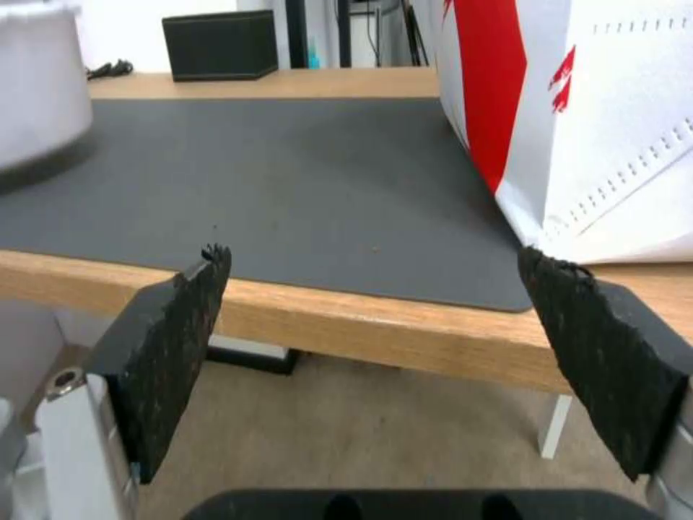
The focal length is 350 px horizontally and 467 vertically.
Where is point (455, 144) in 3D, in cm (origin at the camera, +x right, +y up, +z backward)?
(12.2, 9.9, -39.7)

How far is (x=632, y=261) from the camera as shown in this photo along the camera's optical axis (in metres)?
0.223

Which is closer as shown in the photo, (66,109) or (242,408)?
(66,109)

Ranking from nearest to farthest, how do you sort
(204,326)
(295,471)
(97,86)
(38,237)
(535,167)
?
(204,326) < (535,167) < (38,237) < (97,86) < (295,471)

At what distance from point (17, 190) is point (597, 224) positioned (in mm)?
534

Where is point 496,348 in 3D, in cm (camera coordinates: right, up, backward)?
(8.6, -3.8, -20.4)

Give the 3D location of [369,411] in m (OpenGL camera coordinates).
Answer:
(0.070, -0.378, -1.180)

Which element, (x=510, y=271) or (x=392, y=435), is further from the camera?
(x=392, y=435)

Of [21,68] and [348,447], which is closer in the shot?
[21,68]

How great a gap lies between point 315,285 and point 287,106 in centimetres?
37.9

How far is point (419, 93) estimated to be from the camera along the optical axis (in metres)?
0.568

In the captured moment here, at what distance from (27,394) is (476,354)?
65.11 inches

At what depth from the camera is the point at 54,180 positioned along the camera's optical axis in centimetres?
38.4

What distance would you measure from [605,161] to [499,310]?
8.8cm

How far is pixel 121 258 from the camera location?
27.1 cm

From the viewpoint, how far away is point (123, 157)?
16.74 inches

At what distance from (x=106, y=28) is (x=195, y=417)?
2.990 ft

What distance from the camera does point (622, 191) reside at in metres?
0.206

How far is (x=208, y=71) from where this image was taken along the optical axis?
752 millimetres

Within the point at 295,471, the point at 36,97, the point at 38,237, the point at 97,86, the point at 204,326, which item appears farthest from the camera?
the point at 295,471

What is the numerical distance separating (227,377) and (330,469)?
49.9cm

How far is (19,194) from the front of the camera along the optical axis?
365 mm

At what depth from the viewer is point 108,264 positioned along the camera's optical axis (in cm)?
26.9
